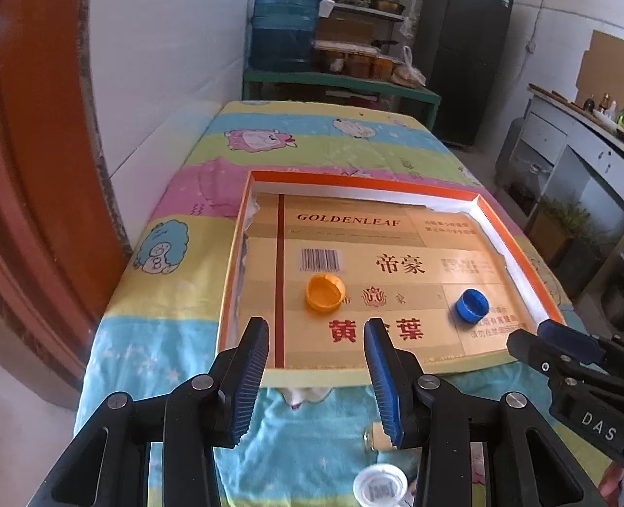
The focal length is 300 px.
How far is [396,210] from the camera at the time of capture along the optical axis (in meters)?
0.34

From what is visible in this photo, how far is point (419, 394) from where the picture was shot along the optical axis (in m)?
0.07

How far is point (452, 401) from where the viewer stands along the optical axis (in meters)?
0.07

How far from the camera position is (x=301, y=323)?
0.22 m

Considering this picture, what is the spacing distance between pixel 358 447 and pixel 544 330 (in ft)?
0.51

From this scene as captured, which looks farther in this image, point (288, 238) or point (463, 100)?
point (463, 100)

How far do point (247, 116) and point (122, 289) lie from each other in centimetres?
46.2

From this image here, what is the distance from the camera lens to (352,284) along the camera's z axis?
0.25 m

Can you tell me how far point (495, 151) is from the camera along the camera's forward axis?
197.7 cm

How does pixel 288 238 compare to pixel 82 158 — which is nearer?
pixel 82 158

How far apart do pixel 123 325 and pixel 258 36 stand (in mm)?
1134

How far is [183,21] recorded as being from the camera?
0.944 feet

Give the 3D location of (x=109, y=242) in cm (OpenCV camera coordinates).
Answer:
(-18.1, -0.9, 22.0)

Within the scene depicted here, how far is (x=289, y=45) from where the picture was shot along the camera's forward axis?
93.9 cm

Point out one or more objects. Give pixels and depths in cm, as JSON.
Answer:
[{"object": "shallow orange-rimmed cardboard tray", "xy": [499, 227], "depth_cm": 31.0}, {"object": "cartoon-print cloth", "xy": [171, 352], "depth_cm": 18.8}]

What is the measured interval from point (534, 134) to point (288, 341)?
5.384 feet

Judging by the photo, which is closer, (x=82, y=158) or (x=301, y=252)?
(x=82, y=158)

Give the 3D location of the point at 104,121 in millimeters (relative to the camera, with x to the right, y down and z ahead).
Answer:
(-173, -108, 184)
